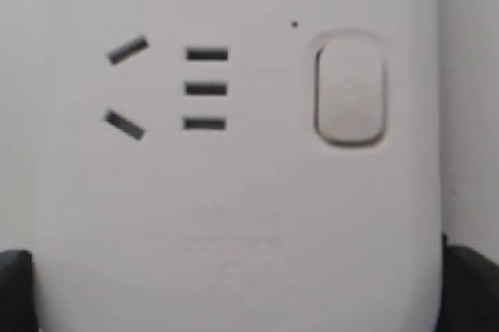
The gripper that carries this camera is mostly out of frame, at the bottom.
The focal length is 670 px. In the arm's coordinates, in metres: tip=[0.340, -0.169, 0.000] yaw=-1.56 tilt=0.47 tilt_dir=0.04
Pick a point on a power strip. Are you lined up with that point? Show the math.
Power strip: at (233, 161)
Spot straight below the gripper: (238, 323)
Error right in the picture ≈ -0.001 m
Error up in the picture ≈ 0.028 m
Picture right, in the arm's axes = (cos(yaw), sin(yaw)) = (cos(-1.56), sin(-1.56)) = (0.011, -1.000)
Picture up, in the arm's axes = (-sin(yaw), cos(yaw)) = (1.000, 0.011)
Move = error right × picture right + error up × picture up = -0.001 × (0.011, -1.000) + 0.028 × (1.000, 0.011) = (0.028, 0.001) m
Goal = tip + move = (0.340, -0.169) + (0.028, 0.001) = (0.368, -0.168) m
Distance to move = √(0.028² + 0.001²) = 0.028 m
Lined up (within 0.02 m)? 0.028 ≥ 0.02, so no
